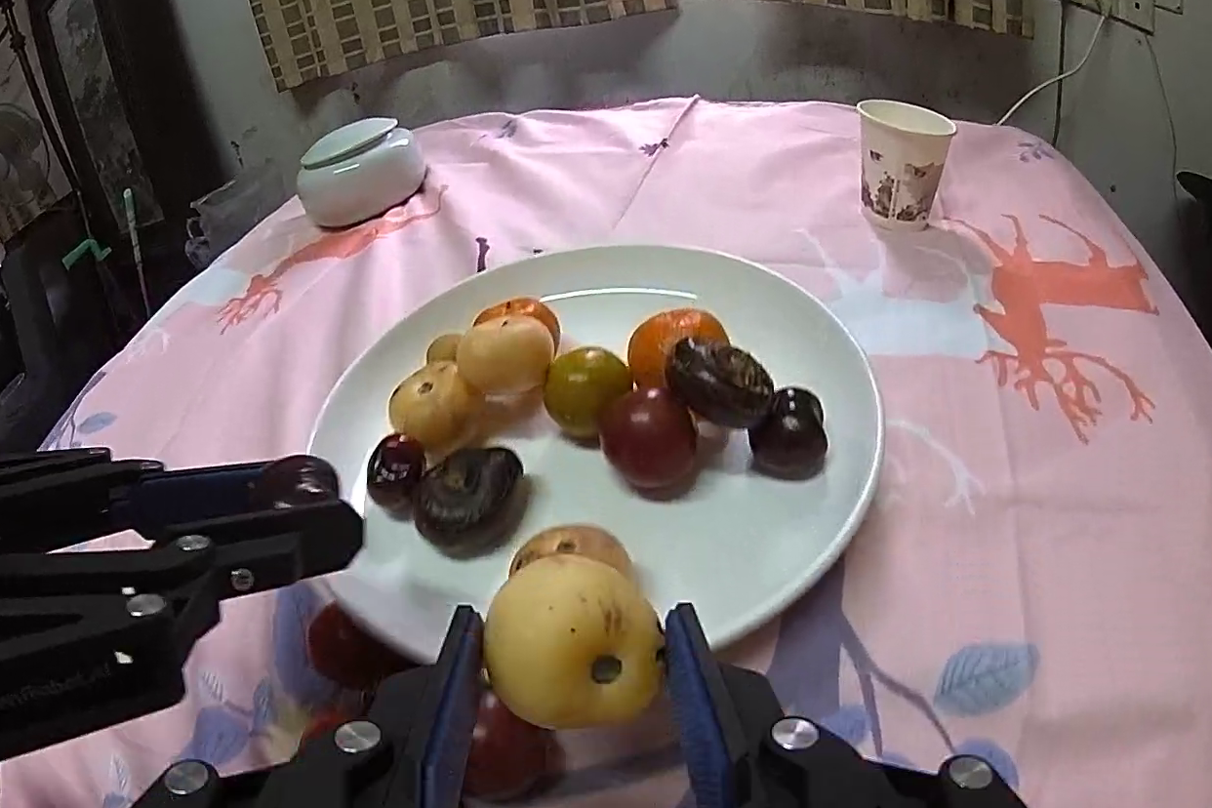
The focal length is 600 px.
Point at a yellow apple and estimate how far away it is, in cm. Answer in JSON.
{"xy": [571, 647], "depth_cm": 10.6}
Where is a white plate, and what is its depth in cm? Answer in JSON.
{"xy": [783, 535], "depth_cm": 21.5}
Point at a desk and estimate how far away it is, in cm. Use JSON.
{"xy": [1072, 613], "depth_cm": 16.4}
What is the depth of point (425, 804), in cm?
6.5
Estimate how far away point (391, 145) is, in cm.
51.2
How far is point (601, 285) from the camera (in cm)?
32.9
